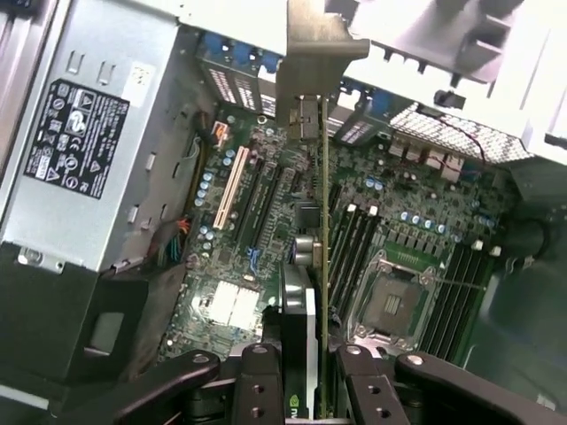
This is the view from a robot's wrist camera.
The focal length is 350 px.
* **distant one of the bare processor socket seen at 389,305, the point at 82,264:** the bare processor socket seen at 389,305
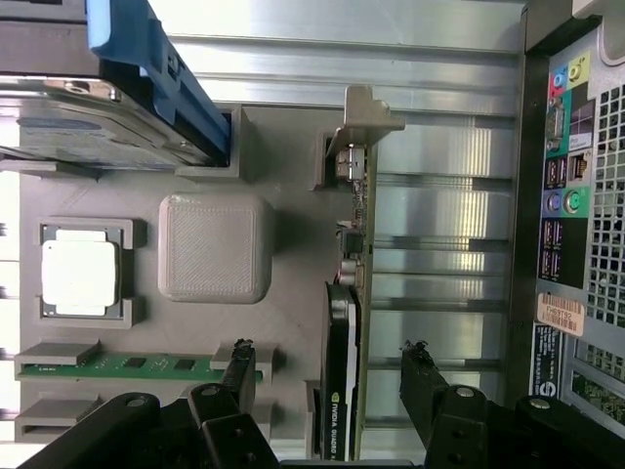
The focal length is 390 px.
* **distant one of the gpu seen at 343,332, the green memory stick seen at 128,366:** the green memory stick
